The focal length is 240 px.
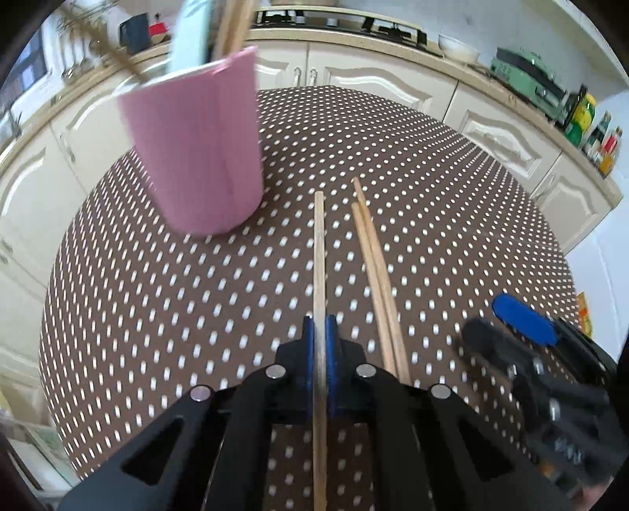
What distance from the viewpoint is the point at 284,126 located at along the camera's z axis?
22.9 centimetres

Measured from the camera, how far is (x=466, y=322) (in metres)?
0.138

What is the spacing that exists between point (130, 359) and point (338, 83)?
0.679 m

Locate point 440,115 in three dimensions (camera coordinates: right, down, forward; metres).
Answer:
(0.318, -0.378, 0.476)

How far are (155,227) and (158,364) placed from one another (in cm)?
10.1

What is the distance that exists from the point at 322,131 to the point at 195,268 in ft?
0.610

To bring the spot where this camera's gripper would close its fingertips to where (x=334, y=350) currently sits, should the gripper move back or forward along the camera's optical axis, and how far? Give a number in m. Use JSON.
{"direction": "back", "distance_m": 0.037}

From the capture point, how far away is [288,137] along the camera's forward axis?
0.218m

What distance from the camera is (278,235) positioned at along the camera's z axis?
0.156 m

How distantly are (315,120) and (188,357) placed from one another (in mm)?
258

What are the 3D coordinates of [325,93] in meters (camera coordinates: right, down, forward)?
(0.013, -0.251, 0.295)

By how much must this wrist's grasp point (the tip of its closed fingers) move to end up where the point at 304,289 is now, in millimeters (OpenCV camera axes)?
(-7, -20, 7)

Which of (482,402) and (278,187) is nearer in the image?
(482,402)

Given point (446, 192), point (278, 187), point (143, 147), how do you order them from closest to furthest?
point (143, 147), point (278, 187), point (446, 192)

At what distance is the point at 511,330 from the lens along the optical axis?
136 mm

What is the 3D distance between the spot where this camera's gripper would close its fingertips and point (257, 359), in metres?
0.037

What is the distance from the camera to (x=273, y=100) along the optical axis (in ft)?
0.878

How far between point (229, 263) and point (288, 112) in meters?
0.211

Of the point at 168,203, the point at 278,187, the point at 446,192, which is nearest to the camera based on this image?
the point at 168,203

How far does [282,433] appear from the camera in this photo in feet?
0.317

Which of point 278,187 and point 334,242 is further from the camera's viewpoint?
point 278,187

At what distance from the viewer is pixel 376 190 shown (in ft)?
0.615

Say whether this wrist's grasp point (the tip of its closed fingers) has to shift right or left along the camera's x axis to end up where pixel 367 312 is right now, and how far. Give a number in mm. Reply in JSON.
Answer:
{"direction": "right", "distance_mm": 29}

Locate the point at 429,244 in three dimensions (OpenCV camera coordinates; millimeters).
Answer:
(83, -14, 166)

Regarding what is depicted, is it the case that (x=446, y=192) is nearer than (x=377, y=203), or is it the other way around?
(x=377, y=203)

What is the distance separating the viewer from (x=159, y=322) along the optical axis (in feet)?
0.387

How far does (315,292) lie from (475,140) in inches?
25.72
